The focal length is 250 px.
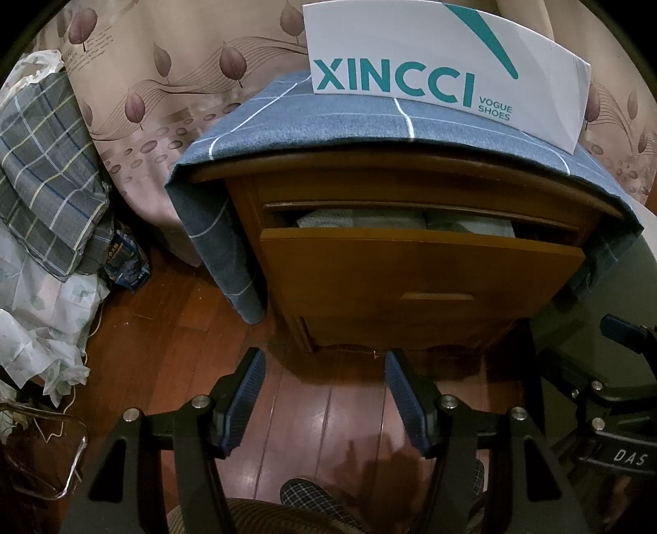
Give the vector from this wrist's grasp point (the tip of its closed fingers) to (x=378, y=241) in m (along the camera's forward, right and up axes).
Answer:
(0.083, 0.047, 0.070)

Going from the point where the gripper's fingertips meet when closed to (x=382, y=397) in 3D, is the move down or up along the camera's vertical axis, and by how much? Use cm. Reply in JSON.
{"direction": "down", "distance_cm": 20.4}

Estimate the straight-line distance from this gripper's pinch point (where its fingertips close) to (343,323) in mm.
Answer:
294

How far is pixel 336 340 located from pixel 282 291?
0.247 m

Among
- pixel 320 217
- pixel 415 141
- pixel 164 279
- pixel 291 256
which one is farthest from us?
pixel 164 279

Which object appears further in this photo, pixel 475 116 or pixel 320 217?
pixel 320 217

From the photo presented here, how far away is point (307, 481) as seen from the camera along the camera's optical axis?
1.207ft

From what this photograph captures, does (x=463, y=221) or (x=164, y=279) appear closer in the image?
(x=463, y=221)

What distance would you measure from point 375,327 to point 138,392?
2.115ft

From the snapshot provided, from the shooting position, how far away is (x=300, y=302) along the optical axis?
0.312 meters

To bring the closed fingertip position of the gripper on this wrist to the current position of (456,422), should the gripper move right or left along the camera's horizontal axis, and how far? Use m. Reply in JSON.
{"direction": "right", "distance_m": 0.040}

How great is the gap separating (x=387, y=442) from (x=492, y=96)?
56.5cm

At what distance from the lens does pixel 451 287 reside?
25.7 cm

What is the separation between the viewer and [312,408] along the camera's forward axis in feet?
1.578

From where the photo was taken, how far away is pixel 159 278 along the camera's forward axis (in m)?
0.747

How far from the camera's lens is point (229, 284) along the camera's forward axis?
1.019 ft

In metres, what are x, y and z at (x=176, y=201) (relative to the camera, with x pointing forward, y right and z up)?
(0.174, -0.121, 0.067)

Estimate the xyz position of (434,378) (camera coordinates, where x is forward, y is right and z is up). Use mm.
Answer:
(489, 242, -210)

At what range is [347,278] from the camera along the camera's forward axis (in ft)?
0.865

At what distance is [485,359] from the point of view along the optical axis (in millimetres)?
491

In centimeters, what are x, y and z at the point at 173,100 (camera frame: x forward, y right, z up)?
(35.4, -31.7, 38.5)

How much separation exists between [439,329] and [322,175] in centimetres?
34.5

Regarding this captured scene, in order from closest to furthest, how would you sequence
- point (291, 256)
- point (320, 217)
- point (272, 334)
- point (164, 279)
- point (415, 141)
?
point (415, 141) → point (291, 256) → point (320, 217) → point (272, 334) → point (164, 279)

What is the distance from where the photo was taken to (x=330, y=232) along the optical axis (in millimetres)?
219

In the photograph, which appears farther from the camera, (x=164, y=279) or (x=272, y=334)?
(x=164, y=279)

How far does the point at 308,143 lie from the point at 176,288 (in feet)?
2.458

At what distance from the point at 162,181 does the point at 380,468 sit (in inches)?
31.84
